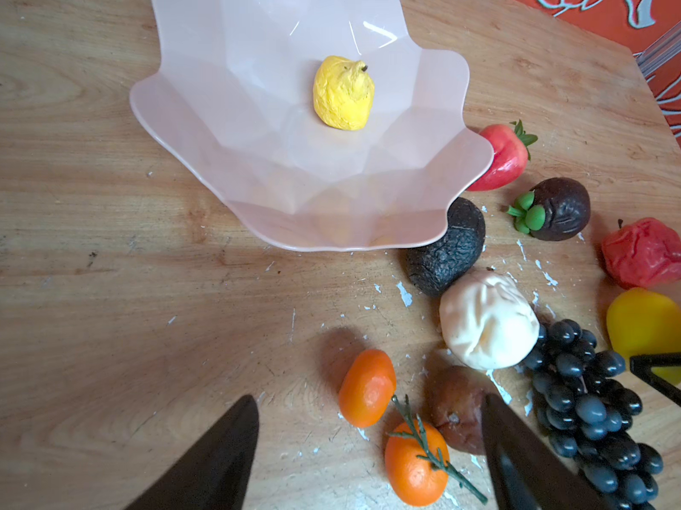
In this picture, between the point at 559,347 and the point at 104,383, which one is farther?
the point at 559,347

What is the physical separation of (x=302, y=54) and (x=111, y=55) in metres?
0.148

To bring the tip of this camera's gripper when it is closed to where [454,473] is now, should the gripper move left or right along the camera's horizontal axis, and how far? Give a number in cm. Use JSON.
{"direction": "right", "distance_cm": 5.8}

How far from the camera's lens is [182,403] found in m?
0.180

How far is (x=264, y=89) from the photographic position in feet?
0.805

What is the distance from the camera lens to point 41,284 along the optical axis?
181 mm

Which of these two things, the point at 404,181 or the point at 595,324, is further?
the point at 595,324

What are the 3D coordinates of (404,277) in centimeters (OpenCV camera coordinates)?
(5.6, 1.8, 24.3)

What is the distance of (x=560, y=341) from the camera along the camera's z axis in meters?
0.221

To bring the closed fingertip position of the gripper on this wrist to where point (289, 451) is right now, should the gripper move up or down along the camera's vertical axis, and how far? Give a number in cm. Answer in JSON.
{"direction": "down", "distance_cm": 6.7}

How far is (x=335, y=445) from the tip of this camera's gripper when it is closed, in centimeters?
11.9

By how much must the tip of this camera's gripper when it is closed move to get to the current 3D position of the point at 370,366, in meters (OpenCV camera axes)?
(0.010, 0.017, 0.081)

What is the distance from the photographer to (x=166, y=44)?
18.6 centimetres

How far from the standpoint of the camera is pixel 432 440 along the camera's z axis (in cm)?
17.9

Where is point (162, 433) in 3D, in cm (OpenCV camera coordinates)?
(-9.9, 9.4, 17.3)

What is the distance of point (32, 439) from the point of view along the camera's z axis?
0.161 metres

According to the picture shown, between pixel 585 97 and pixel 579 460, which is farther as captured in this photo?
pixel 585 97

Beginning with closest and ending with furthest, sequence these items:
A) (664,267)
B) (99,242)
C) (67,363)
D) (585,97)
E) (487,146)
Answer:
(67,363) < (99,242) < (487,146) < (664,267) < (585,97)

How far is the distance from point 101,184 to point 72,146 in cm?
3.2

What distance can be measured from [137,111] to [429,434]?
0.787 ft

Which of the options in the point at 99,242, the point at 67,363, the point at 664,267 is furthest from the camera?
the point at 664,267

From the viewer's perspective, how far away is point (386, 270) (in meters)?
0.240

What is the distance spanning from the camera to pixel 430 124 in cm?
25.6

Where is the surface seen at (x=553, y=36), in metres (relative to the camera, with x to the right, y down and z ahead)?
(0.379, -0.363, 0.462)

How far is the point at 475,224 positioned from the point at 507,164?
0.324 feet

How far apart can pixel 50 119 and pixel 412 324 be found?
0.292 meters

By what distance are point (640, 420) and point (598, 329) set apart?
3.38 inches
